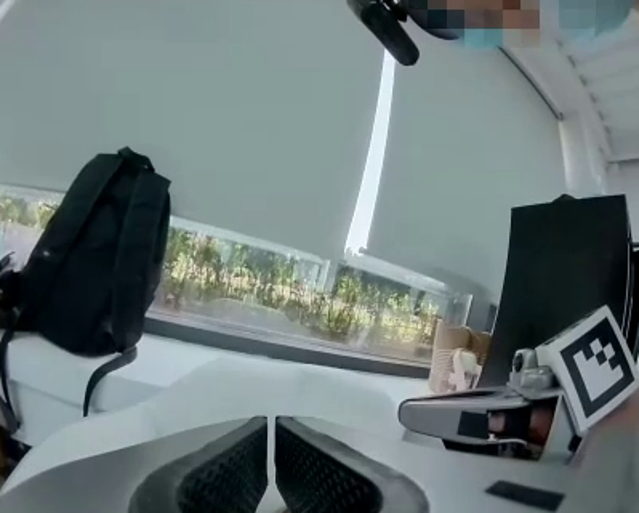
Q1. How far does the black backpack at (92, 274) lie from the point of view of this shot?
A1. approximately 36.8 cm

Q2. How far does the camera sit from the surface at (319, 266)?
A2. approximately 94.8 cm

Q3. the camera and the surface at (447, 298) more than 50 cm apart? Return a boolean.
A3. true

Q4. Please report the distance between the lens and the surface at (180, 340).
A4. approximately 60.9 cm

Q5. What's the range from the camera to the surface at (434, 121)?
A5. approximately 91.1 cm

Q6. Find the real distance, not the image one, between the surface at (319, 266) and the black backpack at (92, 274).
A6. approximately 74.8 cm

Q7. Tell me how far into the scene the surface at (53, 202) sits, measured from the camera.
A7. approximately 43.2 cm

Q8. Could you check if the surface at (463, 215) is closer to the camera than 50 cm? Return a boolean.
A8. false

